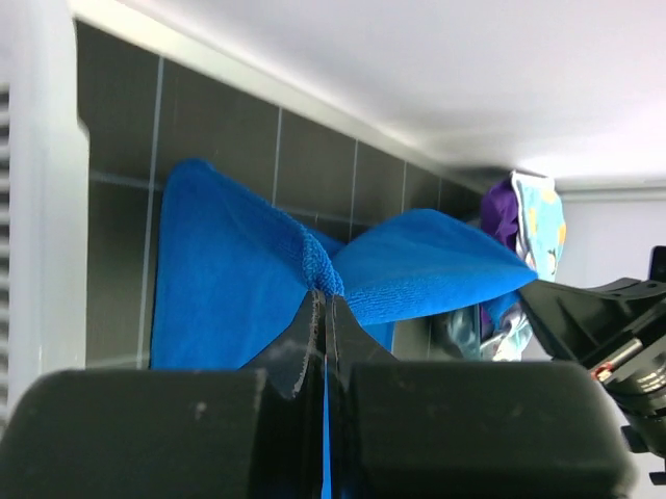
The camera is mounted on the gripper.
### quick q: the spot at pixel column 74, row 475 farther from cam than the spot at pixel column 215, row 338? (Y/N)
N

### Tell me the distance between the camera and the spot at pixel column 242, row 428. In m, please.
roughly 0.031 m

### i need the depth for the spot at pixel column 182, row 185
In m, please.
roughly 0.262 m

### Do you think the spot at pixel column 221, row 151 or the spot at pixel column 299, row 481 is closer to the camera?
the spot at pixel column 299, row 481

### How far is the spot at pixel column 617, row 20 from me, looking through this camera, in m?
roughly 0.241 m

